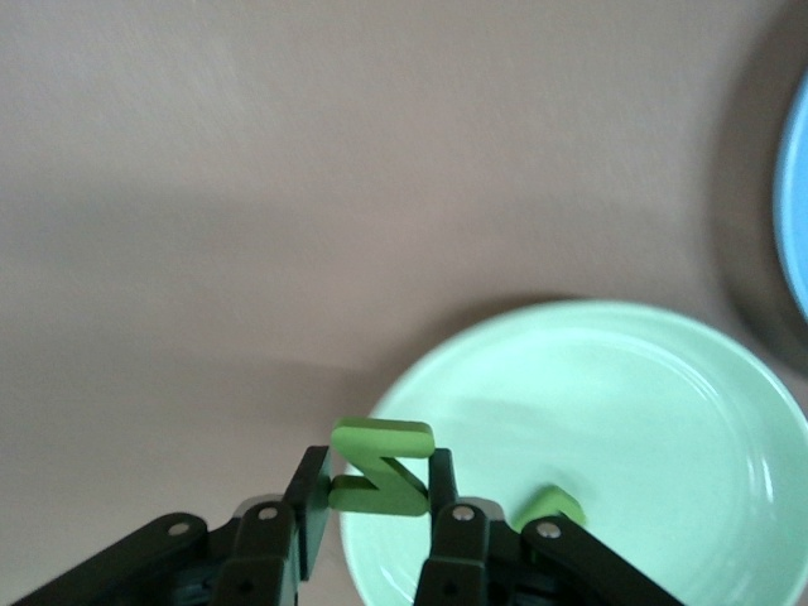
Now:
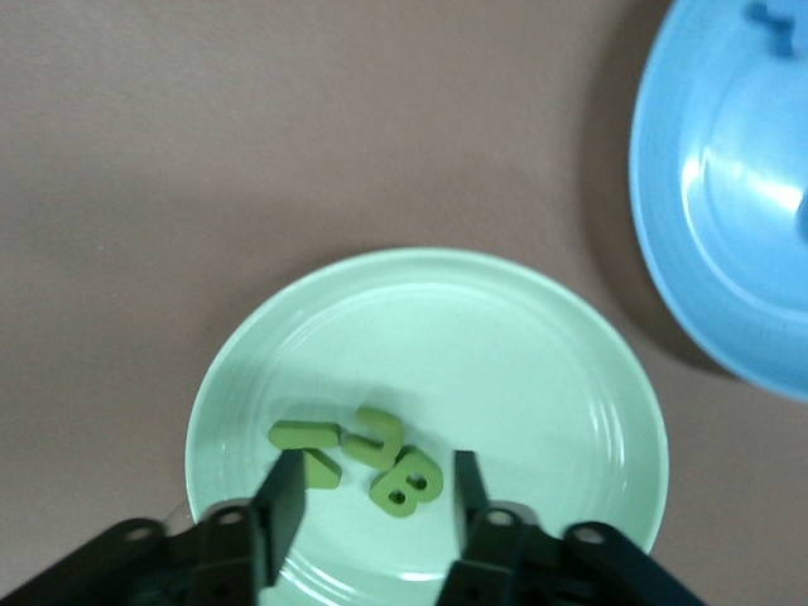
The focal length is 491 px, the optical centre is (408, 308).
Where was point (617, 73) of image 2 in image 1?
[748, 106]
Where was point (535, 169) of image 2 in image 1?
[666, 207]
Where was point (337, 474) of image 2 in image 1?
hidden
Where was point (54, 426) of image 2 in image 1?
[197, 484]
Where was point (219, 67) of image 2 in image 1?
[346, 133]
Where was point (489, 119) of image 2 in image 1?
[617, 162]
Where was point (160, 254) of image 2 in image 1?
[295, 316]
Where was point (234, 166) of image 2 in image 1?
[364, 226]
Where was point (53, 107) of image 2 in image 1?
[187, 185]
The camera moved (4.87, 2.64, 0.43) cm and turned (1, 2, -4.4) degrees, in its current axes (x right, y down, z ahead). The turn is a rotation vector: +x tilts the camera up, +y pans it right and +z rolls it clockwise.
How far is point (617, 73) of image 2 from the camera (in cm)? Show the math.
In image 1: (748, 106)
Lens distortion: small
Without the rotation = (748, 106) rotated by (-1, -2, 4.4) degrees = (735, 146)
Shift in x = 735 − 617 = 118 px
Pixels from centre = 735 − 408 = 327 px
Depth = (focal length × move right − pixels from centre × move ahead) ÷ shift = (491 × 4.87 − 327 × 0.43) ÷ 118 = (2391.17 − 140.61) ÷ 118 = 2250.56 ÷ 118 = 19.1 cm
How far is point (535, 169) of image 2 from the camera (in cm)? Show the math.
In image 1: (666, 207)
Lens distortion: small
Without the rotation = (666, 207) rotated by (-1, -2, 4.4) degrees = (650, 237)
Shift in x = 650 − 535 = 115 px
Pixels from centre = 650 − 408 = 242 px
Depth = (focal length × move right − pixels from centre × move ahead) ÷ shift = (491 × 4.87 − 242 × 0.43) ÷ 115 = (2391.17 − 104.06) ÷ 115 = 2287.11 ÷ 115 = 19.9 cm
